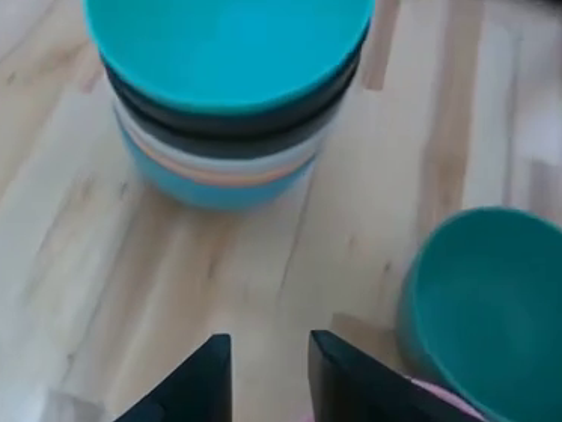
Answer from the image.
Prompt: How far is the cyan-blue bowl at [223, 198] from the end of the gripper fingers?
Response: Measured from the fingertips, the cyan-blue bowl at [223, 198] is 8.2 in away.

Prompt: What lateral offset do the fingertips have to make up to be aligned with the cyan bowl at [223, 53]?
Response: The off-center distance of the cyan bowl at [223, 53] from the gripper centerline is 0.4 in left.

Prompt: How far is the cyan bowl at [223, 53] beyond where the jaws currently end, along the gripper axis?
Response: Only counting the approach direction, the cyan bowl at [223, 53] is forward of the fingertip plane by 6.8 in.

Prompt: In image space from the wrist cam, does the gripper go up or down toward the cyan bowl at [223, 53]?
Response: In the gripper's camera frame, the direction toward the cyan bowl at [223, 53] is up.

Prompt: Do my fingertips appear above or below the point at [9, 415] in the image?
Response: In the image, the fingertips are above the point at [9, 415].

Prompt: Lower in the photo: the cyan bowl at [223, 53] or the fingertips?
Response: In the photo, the fingertips appear lower than the cyan bowl at [223, 53].

